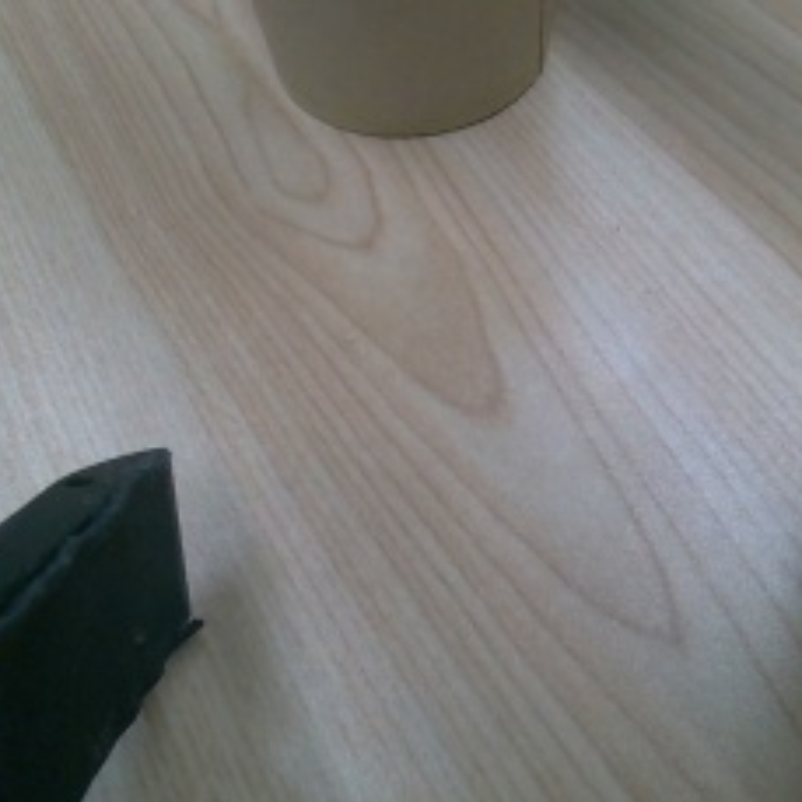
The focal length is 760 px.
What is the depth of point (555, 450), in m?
0.107
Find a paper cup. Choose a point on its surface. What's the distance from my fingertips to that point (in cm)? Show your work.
Where the fingertips would meet: at (528, 464), depth ≈ 11.2 cm
Paper cup: at (401, 68), depth ≈ 12.3 cm
Forward = object depth − fingertip depth = 12.3 − 11.2 = 1.1 cm
Right of the fingertips ≈ -2.0 cm
Down from the fingertips ≈ -6.4 cm
Distance = √(forward² + right² + down²) = √(1.1² + (-2.0)² + (-6.4)²) = 6.8 cm
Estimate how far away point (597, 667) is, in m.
0.094
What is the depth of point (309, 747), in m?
0.089
